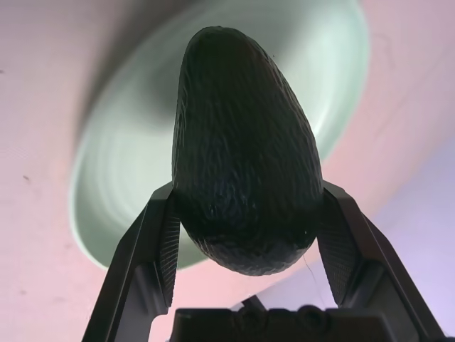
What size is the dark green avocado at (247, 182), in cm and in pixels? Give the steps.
Physical size ≈ 8.6 cm
Opposite edges: (247, 36), (247, 274)
Size in the image = 274 - 36 = 238 px
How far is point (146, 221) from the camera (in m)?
0.093
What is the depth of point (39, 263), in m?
0.163
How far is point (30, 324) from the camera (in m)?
0.198
